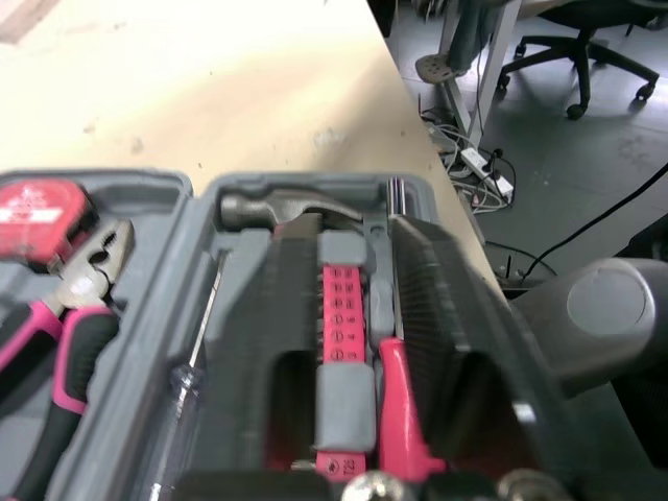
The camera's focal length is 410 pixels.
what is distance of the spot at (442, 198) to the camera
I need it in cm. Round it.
24 cm
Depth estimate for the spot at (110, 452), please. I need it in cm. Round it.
13 cm
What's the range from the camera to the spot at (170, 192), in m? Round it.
0.23 m
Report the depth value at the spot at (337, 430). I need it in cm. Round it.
13 cm
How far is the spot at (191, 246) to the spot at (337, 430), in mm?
110 mm
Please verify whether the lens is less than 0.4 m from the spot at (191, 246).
Yes
